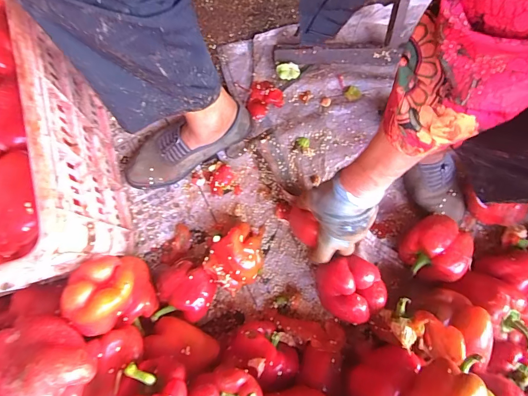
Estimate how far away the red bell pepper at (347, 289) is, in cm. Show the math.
Edge pixels: (316, 289), (387, 289)
Real span ≈ 10.6 cm
Span in pixels = 387 - 316 = 71 px
Focal length ≈ 350 px
Distance from the camera = focal length * real span / span in pixels = 350 * 10.6 / 71 = 52.3 cm
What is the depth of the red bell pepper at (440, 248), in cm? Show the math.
Edge pixels: (398, 248), (474, 248)
Real span ≈ 12.3 cm
Span in pixels = 474 - 398 = 76 px
Distance from the camera = focal length * real span / span in pixels = 350 * 12.3 / 76 = 56.6 cm
